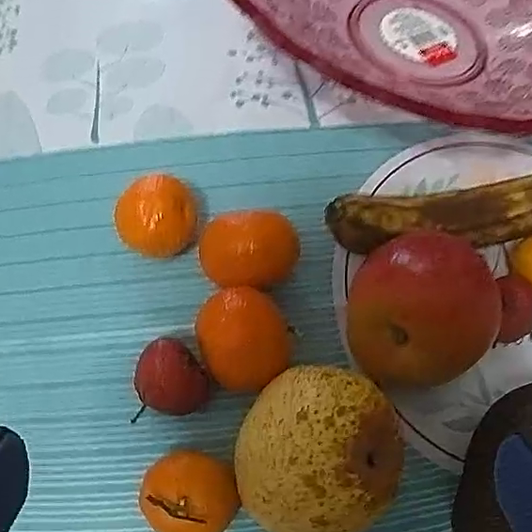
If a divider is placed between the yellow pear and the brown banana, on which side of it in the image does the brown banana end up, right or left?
right

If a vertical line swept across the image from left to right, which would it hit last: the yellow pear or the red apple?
the red apple

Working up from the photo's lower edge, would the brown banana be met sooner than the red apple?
no

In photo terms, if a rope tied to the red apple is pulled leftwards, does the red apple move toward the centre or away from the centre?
toward the centre

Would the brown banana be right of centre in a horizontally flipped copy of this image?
no

